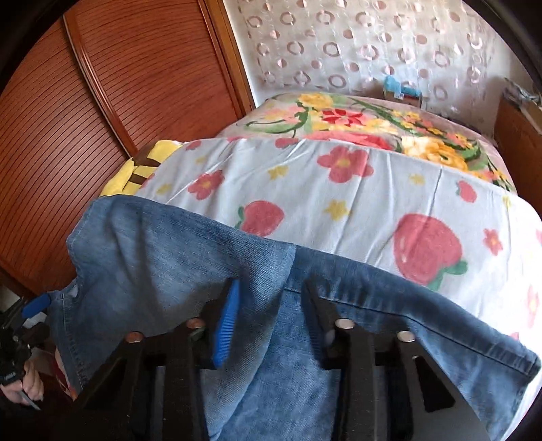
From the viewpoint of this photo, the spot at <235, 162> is 303 millimeters away.
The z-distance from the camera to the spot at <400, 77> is 1030 millimeters.
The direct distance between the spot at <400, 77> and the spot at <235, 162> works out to 1671 millimeters.
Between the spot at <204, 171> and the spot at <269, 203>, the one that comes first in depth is the spot at <269, 203>.
